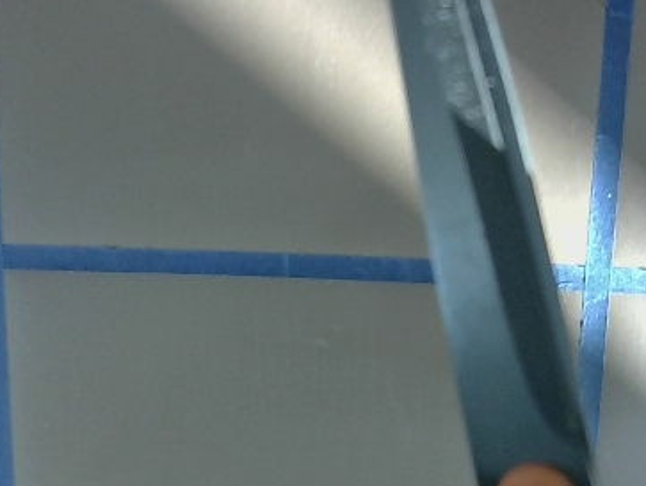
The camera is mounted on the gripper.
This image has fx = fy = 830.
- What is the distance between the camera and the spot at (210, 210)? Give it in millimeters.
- ~320 mm
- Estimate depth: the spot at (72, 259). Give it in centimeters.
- ~33.0 cm
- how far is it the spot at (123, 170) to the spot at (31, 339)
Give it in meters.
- ~0.077 m
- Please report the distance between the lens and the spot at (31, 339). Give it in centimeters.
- ~33.7 cm
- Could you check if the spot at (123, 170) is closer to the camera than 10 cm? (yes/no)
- No
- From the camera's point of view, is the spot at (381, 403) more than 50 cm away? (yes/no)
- No
